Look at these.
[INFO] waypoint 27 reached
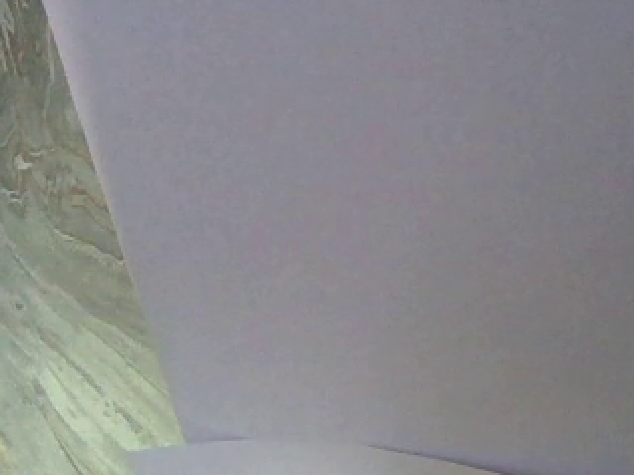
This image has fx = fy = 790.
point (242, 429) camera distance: 117mm
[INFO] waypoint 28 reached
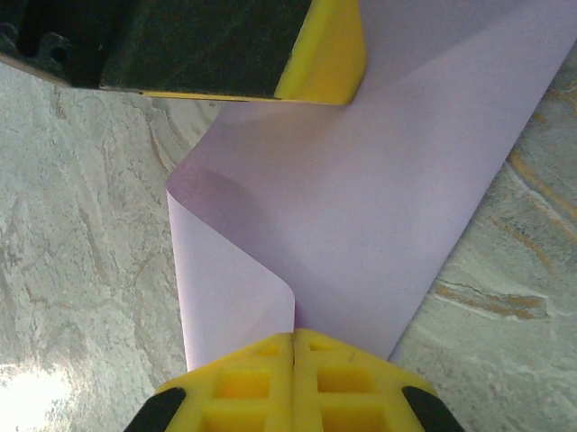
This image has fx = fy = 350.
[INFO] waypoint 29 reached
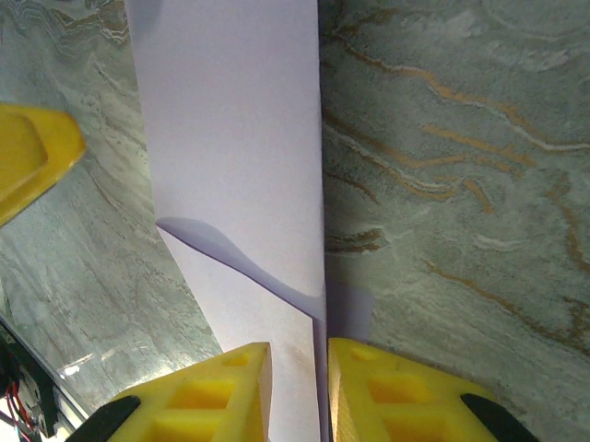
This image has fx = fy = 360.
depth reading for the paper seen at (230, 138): 117mm
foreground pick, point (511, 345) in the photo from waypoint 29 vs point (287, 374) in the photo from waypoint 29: point (511, 345) in the photo from waypoint 29
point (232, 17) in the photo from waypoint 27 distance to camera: 89mm
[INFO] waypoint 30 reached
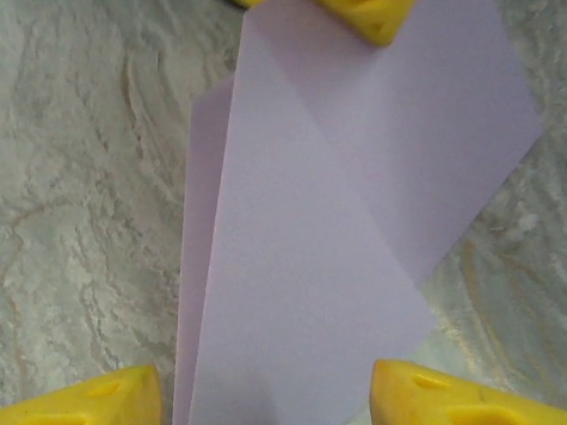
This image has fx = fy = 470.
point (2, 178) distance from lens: 137mm
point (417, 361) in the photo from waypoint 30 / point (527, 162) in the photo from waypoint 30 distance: 92mm
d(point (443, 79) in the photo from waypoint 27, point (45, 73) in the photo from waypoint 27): 102mm
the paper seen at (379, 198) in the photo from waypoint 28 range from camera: 102mm
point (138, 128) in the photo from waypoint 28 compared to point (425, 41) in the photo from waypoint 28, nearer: point (425, 41) in the photo from waypoint 28
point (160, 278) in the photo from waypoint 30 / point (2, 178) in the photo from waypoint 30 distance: 58mm
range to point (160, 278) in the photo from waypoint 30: 137mm
